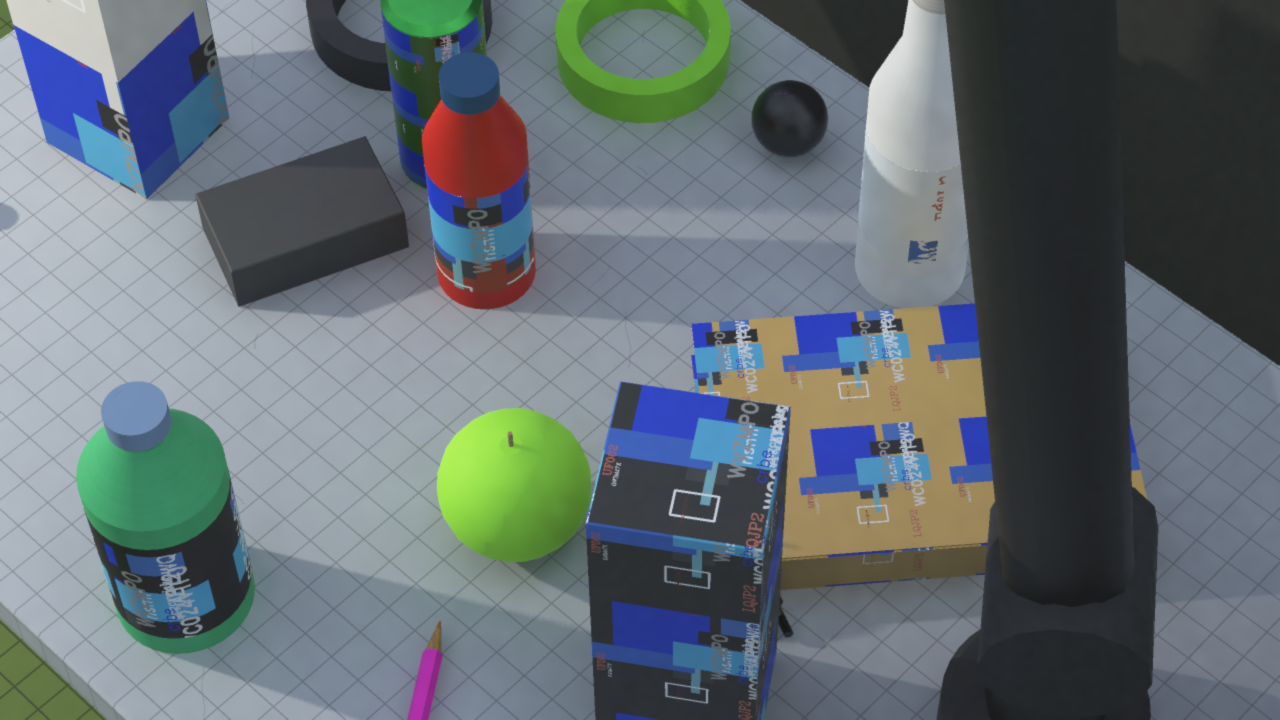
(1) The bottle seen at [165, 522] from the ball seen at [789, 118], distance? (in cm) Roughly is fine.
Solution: 44 centimetres.
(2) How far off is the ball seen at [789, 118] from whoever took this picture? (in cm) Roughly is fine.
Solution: 152 centimetres.
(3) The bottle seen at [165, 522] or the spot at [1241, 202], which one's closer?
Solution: The bottle seen at [165, 522].
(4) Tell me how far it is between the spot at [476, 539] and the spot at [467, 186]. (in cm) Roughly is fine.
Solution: 18 centimetres.
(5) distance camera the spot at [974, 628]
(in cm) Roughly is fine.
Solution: 137 centimetres.
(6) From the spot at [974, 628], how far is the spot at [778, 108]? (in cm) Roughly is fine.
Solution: 32 centimetres.
